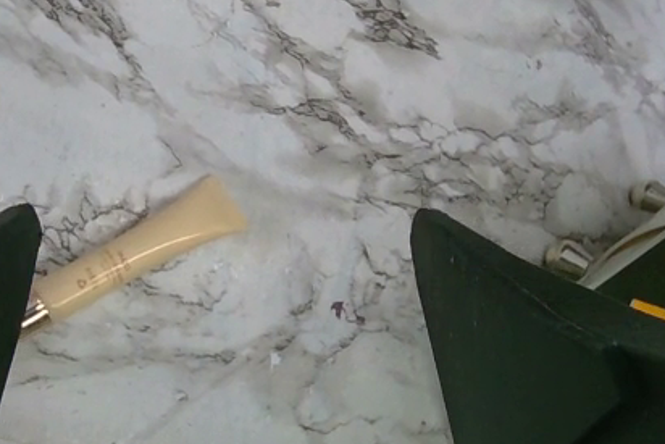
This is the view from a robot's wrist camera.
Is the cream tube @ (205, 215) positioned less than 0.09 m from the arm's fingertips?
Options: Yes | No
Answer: No
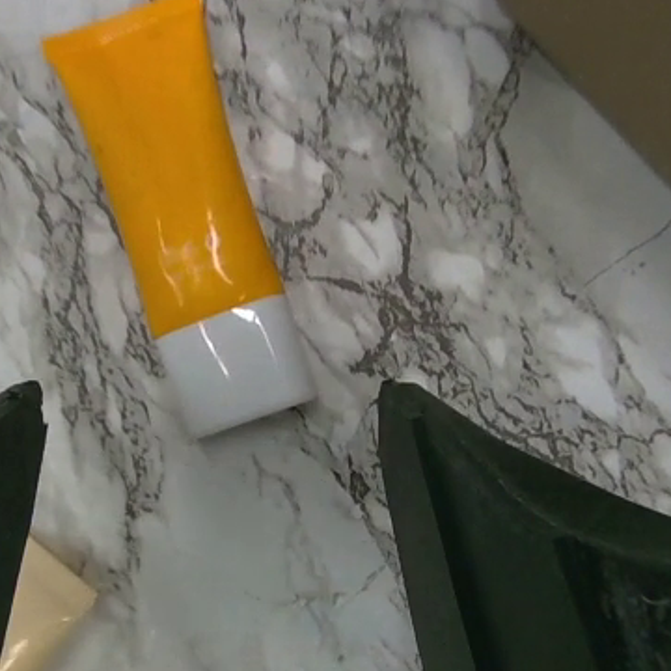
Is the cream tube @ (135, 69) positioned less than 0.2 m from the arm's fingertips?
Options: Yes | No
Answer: Yes
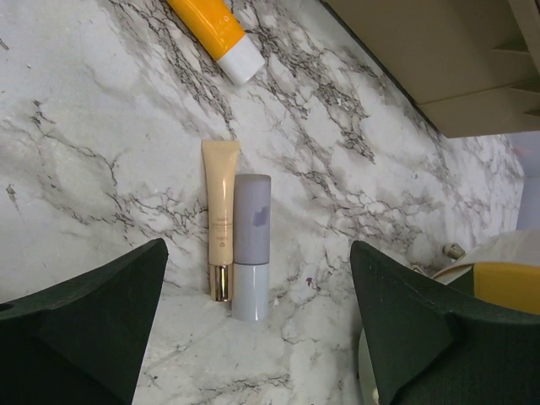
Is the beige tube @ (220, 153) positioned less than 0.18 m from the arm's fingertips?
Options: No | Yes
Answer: Yes
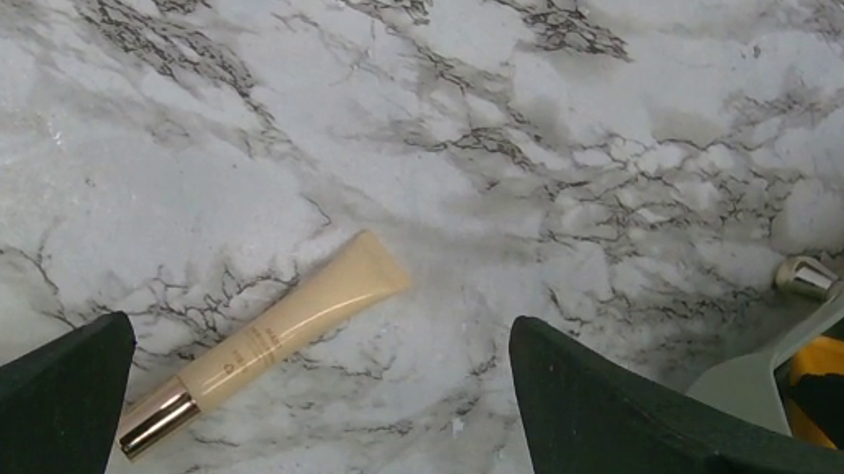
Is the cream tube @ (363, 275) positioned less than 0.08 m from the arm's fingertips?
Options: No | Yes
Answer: No
